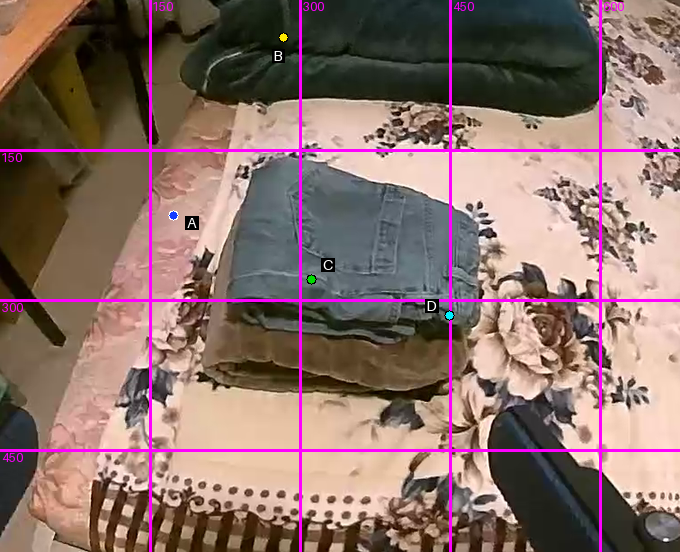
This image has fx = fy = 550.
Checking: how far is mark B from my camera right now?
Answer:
101.6 cm
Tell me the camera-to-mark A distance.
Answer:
93.4 cm
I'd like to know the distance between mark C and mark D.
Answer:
16.6 cm
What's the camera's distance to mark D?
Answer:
63.6 cm
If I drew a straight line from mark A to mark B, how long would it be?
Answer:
41.7 cm
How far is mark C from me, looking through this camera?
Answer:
61.7 cm
